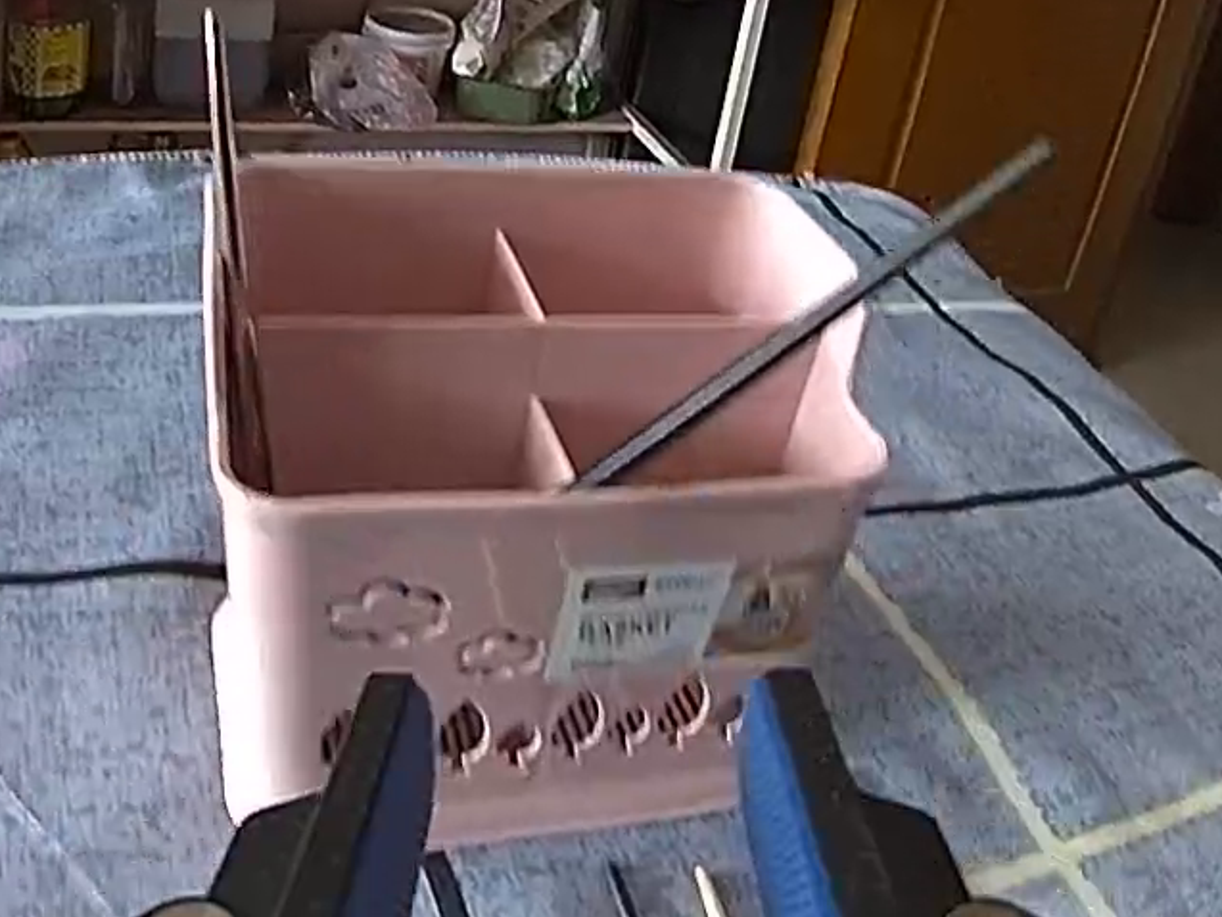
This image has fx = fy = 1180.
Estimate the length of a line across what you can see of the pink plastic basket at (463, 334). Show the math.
True span ≈ 17.0 cm
Opposite edges: (539, 168), (556, 830)
Apparent span = √((556 − 539)² + (830 − 168)²) = 662 px
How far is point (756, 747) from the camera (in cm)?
11.4
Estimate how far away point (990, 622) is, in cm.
38.4
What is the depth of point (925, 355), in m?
0.541
